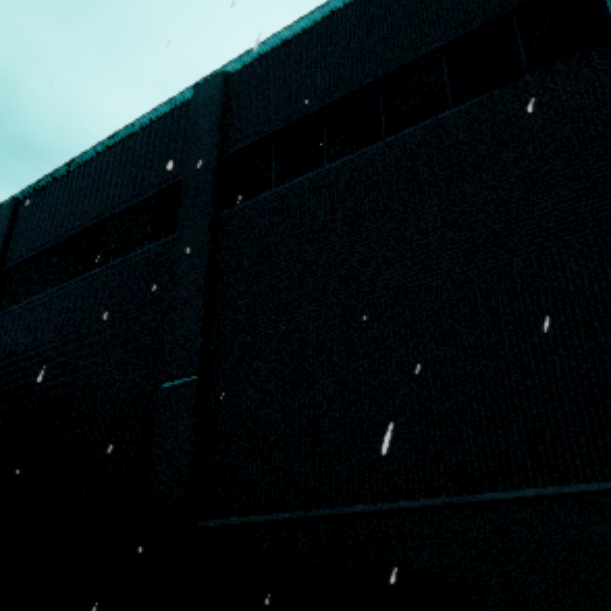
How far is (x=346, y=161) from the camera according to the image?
11.7 meters

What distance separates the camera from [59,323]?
14749 mm

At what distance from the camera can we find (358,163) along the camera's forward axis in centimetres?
1152

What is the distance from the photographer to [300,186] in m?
12.1

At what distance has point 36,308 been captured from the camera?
1562 centimetres

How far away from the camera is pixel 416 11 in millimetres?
12312

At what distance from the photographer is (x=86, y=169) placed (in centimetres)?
1716

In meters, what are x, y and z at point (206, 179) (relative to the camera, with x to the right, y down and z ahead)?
(-2.06, -2.60, 13.44)

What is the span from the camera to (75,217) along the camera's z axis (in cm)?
1639

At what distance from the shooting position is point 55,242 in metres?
16.5
